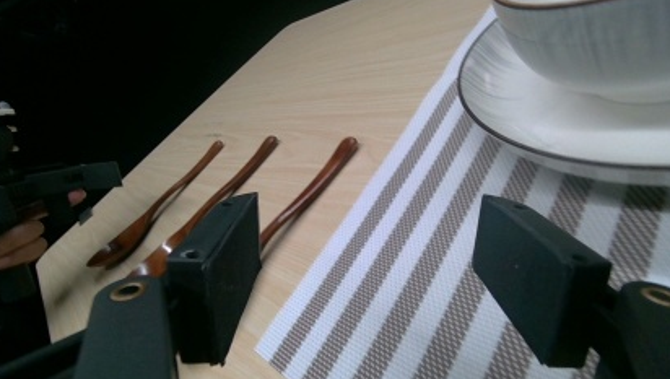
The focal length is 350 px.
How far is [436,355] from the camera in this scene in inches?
5.24

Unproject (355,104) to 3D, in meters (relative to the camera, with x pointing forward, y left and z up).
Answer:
(0.312, -0.018, 0.075)

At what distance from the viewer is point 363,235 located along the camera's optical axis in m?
0.197

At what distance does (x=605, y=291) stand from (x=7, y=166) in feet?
1.369

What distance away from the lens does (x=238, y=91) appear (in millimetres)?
559

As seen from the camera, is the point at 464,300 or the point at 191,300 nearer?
the point at 191,300

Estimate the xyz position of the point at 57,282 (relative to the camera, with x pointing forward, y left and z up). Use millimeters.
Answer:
(395, 314, -105)

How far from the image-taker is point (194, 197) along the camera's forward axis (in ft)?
1.174

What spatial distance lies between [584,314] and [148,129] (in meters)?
1.259

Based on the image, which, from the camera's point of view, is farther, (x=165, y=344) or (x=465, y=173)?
(x=465, y=173)

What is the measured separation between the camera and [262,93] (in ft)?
1.588

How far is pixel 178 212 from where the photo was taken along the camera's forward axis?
1.165 ft

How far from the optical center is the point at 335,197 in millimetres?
234

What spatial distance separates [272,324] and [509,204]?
0.141 metres

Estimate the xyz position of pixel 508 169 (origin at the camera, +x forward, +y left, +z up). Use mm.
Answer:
(175, -86, 10)

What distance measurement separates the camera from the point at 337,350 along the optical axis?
0.512 feet

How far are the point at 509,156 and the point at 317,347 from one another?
0.133 m

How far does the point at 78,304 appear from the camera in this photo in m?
0.325

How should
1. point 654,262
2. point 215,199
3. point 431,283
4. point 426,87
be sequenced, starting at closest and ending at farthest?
point 654,262 → point 431,283 → point 426,87 → point 215,199

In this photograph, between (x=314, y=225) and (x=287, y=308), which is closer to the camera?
(x=287, y=308)

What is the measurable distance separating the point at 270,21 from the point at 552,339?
145.6 centimetres

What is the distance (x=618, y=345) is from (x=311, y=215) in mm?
187

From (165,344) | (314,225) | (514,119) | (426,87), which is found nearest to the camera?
(165,344)
